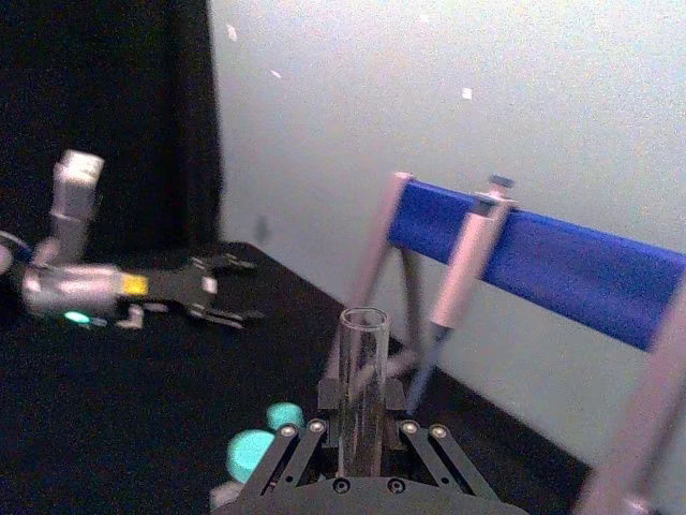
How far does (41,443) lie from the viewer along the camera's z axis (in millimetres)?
414

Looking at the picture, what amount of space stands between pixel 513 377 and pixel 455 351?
8.5cm

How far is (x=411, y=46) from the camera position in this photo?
0.547m

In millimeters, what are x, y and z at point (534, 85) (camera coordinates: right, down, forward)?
(201, -179, 434)

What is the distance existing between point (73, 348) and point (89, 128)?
1.793 feet

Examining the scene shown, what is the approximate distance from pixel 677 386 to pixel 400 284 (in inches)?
15.69

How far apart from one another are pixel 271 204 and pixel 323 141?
229mm

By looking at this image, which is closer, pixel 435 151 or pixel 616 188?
pixel 616 188

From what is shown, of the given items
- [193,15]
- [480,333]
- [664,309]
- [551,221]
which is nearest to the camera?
[664,309]

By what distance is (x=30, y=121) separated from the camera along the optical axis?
82.8 cm

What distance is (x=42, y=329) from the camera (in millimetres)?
594

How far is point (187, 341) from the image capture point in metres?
0.605

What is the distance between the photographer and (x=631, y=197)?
384 millimetres

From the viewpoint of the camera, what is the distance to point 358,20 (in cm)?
61.1

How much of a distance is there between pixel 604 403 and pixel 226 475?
385mm

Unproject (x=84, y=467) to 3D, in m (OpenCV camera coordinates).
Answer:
(-0.240, 0.196, 0.391)

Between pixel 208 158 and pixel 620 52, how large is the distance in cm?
88.9

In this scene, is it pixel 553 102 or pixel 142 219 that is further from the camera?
pixel 142 219

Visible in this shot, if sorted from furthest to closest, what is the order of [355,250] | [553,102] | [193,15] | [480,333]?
[193,15]
[355,250]
[480,333]
[553,102]

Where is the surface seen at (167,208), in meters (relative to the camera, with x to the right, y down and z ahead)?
(-0.435, -0.124, 1.060)

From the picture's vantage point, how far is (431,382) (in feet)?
1.837

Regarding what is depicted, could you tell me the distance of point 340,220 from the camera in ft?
2.391

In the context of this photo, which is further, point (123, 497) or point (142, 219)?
point (142, 219)
